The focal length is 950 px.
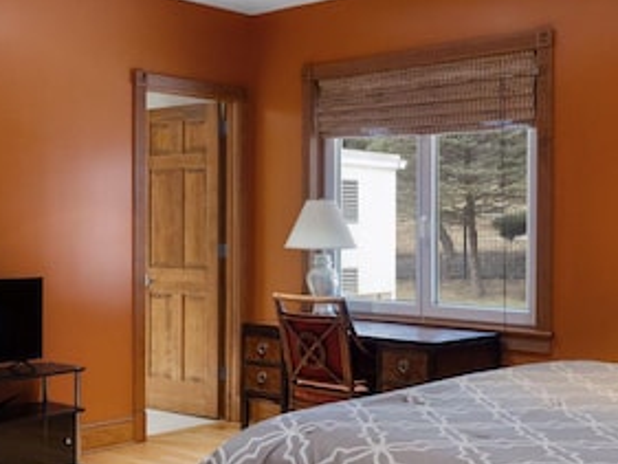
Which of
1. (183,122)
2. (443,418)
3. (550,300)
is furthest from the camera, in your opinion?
(183,122)

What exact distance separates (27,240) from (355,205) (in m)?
1.96

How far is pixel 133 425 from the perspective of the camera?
5.51 meters

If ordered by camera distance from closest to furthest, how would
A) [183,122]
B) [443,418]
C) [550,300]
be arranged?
[443,418] → [550,300] → [183,122]

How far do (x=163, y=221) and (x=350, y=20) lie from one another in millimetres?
1906

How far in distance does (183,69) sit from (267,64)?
0.62 metres

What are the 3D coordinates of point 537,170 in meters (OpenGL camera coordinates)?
(1.17, 0.31, -4.86)

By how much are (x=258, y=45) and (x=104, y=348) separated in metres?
2.23

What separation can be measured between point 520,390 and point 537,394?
0.24 ft

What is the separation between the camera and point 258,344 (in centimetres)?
554

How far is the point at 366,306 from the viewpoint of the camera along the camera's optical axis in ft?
18.6

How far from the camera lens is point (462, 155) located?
5303mm

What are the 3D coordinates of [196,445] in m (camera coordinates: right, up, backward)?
(-0.65, -1.23, -5.49)

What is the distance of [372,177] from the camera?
18.9ft

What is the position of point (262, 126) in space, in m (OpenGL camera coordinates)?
(-0.30, 0.69, -6.18)

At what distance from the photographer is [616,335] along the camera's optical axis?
179 inches

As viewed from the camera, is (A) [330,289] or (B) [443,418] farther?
(A) [330,289]

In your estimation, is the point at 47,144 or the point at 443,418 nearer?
the point at 443,418

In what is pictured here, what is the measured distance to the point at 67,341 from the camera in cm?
518

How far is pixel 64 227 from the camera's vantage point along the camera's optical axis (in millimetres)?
5177

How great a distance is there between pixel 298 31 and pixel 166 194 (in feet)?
4.75

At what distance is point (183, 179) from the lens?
20.9 ft

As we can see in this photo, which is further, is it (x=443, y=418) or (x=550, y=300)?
(x=550, y=300)
